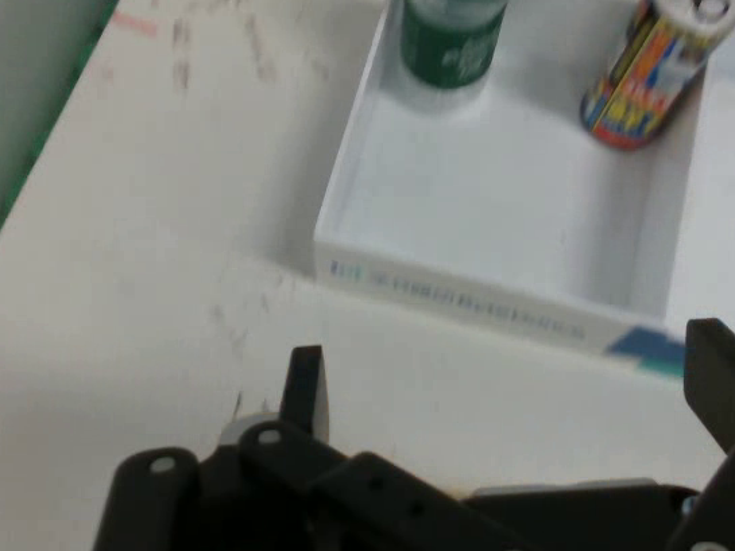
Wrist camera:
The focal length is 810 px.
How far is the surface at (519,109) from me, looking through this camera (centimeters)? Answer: It's 55.2 cm away.
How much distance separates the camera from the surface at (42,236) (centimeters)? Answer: 51.4 cm from the camera.
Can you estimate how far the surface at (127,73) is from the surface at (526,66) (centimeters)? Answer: roughly 27.1 cm
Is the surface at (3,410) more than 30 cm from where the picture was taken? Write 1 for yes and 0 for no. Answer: 1
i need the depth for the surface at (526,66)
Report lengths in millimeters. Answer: Close to 562 mm.
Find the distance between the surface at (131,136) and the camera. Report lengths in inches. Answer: The depth is 21.1 in.
